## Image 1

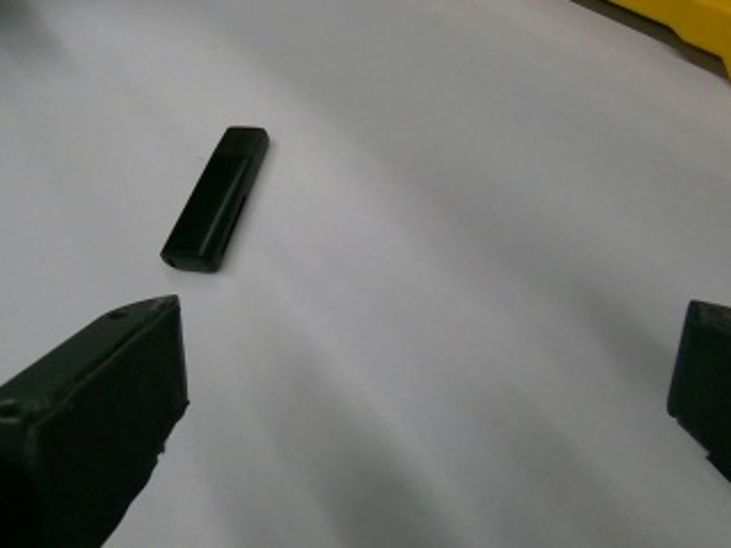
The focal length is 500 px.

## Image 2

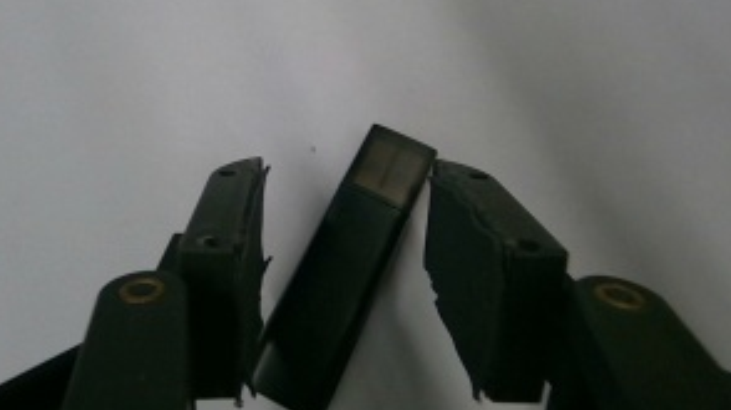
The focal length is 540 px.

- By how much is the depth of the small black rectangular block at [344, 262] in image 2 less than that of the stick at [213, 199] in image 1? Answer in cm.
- 5.6 centimeters
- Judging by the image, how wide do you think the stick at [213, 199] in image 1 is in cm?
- ~1.8 centimeters
